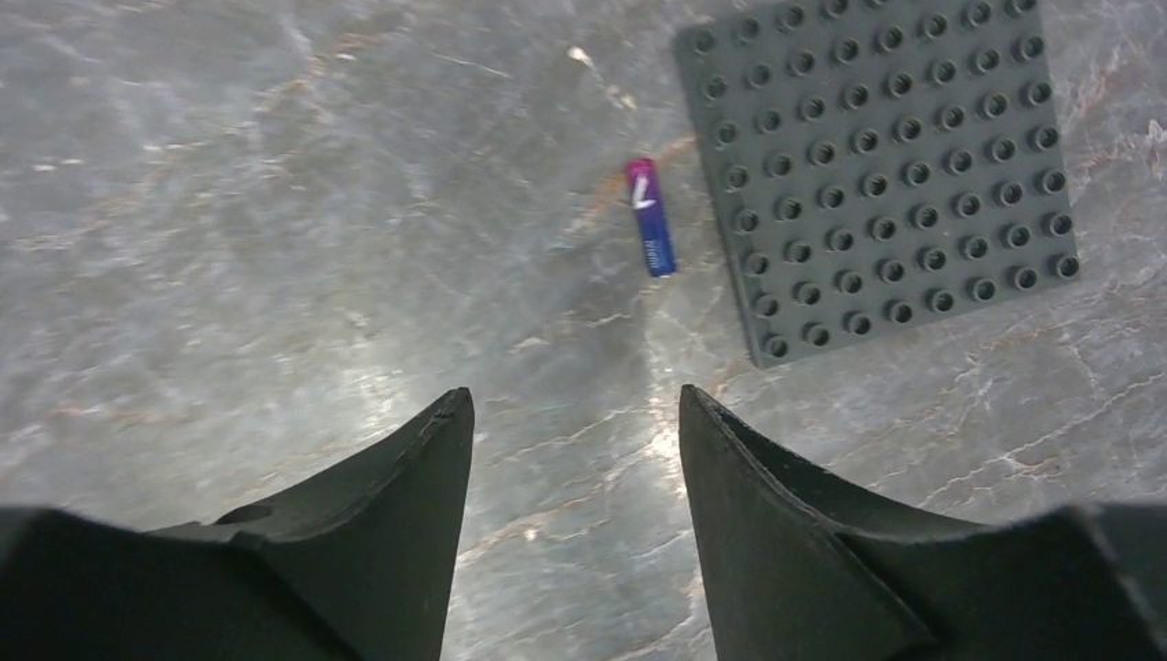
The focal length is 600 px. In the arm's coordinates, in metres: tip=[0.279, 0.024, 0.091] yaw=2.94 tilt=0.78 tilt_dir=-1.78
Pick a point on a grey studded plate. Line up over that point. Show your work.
Grey studded plate: pixel (881, 165)
Where the gripper would land: (574, 353)
Offset right in the image ≈ 0.113 m
Offset up in the image ≈ 0.070 m
Image right, in the arm's axes = (cos(yaw), sin(yaw)) = (cos(2.94), sin(2.94)) = (-0.980, 0.200)
Image up, in the arm's axes = (-sin(yaw), cos(yaw)) = (-0.200, -0.980)
Move = offset right · image right + offset up · image up = 0.113 · (-0.980, 0.200) + 0.070 · (-0.200, -0.980) = (-0.125, -0.046) m
New position = tip + move = (0.279, 0.024) + (-0.125, -0.046) = (0.154, -0.022) m
Distance to move = √((-0.125)² + (-0.046)²) = 0.133 m
Lined up before the move (within 0.02 m)? 0.133 ≥ 0.02, so no
